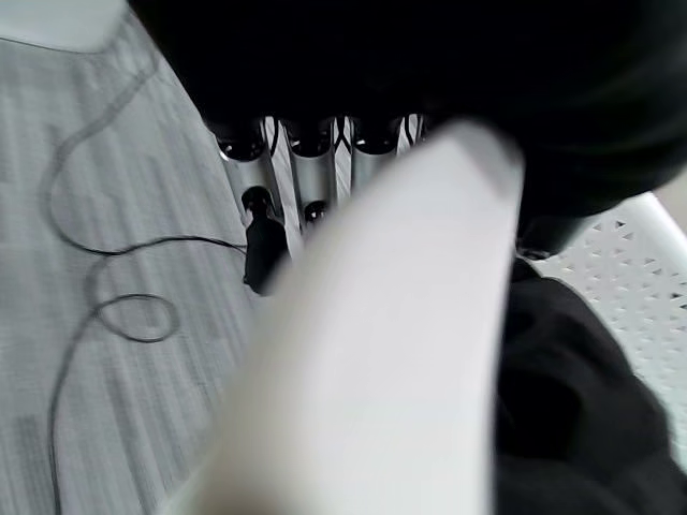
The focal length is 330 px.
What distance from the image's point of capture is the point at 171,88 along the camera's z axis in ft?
3.128

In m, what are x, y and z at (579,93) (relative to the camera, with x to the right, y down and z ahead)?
(0.034, -0.027, 0.050)

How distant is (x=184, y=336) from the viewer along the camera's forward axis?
0.685 metres

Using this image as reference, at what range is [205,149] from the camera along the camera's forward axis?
940 millimetres

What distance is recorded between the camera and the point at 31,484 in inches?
17.93

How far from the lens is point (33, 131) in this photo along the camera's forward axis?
0.671 meters

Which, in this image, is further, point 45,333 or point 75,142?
point 75,142

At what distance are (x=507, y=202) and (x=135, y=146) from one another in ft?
3.145

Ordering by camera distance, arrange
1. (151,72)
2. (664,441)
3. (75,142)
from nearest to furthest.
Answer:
(664,441) → (75,142) → (151,72)

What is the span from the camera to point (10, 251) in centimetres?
56.0

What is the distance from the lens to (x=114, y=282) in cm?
64.4

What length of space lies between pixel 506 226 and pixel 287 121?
5.6 centimetres

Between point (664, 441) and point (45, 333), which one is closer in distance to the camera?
point (664, 441)

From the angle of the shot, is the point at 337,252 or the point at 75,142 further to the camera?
the point at 75,142

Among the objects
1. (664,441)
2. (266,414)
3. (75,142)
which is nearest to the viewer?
(266,414)

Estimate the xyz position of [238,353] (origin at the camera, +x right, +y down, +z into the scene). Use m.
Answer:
(-0.248, 0.170, 0.745)

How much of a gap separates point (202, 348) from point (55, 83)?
2.241 feet

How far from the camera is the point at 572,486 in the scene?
123 millimetres

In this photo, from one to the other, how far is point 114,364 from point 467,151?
0.699 m

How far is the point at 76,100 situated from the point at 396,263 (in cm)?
102.0

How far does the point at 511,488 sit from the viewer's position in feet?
0.363

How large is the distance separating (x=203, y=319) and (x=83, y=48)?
29.51 inches

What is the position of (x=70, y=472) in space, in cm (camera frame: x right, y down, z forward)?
(-41.2, 28.8, 48.9)
